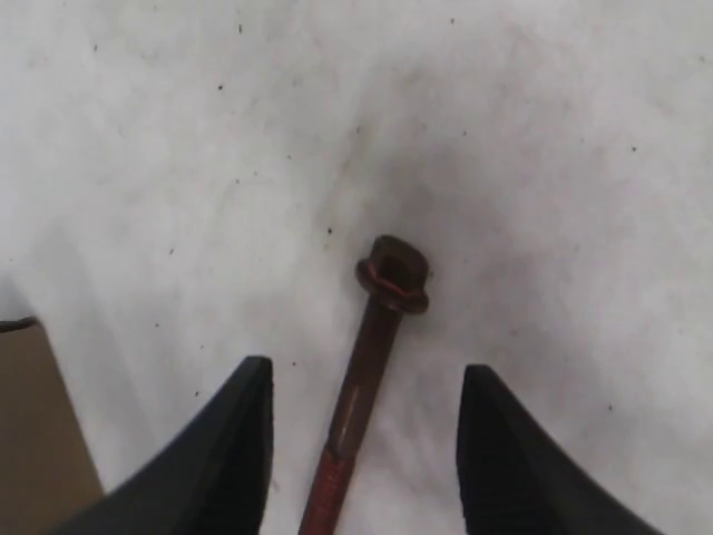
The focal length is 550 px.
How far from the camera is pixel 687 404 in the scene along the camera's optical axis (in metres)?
0.138

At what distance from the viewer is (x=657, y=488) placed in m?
0.140

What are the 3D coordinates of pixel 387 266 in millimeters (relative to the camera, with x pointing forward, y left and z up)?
(148, -8, -6)

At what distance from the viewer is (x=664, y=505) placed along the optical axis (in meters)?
0.140

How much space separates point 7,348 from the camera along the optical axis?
0.180 meters

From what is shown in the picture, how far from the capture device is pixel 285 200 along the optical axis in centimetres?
16.5

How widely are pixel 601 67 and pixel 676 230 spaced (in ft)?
0.147

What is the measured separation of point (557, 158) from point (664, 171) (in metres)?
0.025

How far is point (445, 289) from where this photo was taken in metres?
0.153

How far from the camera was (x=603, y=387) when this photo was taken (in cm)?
14.3

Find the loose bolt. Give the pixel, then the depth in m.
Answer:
(359,390), 0.153 m

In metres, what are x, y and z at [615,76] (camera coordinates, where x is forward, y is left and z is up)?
(0.140, -0.065, 0.042)

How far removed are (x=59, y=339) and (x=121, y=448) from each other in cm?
4.1

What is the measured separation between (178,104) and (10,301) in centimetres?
9.0

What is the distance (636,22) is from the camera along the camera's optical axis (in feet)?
0.452
